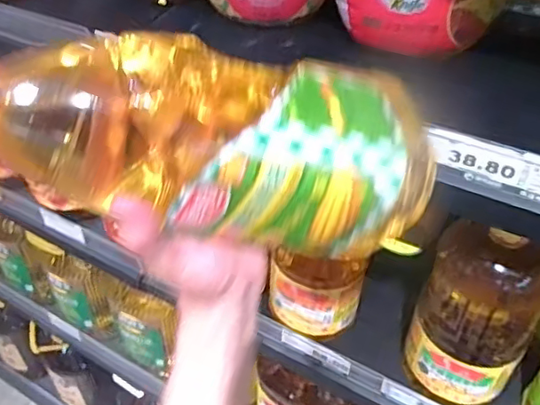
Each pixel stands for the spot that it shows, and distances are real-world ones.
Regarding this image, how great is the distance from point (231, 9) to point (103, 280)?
0.67 meters

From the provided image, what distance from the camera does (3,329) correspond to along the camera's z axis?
1336 millimetres

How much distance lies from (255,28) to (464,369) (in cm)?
42.8

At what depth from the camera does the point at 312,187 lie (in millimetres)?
315

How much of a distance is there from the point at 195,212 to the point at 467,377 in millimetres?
468

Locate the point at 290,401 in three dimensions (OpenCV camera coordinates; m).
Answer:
(0.025, 0.297, 0.904)

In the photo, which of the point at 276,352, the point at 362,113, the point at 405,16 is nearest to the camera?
the point at 362,113

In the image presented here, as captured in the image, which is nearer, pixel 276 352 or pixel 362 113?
pixel 362 113

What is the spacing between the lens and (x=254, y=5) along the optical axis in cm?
57.8

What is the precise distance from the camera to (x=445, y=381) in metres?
0.68

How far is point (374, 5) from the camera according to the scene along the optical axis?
51.6 cm

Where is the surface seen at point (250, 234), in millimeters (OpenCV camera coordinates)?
(-13, 18, 334)

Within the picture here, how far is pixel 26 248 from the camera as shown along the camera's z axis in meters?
1.10

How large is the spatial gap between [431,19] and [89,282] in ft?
2.59

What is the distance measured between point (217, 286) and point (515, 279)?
35.2 centimetres

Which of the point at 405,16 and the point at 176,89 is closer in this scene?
the point at 176,89

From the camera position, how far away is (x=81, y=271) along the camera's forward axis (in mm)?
1012

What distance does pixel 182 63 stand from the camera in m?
0.31

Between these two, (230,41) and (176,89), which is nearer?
(176,89)

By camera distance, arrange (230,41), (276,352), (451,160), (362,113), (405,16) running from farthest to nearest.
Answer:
(276,352), (230,41), (405,16), (451,160), (362,113)

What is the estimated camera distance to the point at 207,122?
0.34 meters

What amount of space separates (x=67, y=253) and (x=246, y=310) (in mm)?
696

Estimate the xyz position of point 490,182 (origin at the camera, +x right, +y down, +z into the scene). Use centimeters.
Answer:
(16.1, -1.7, 45.3)
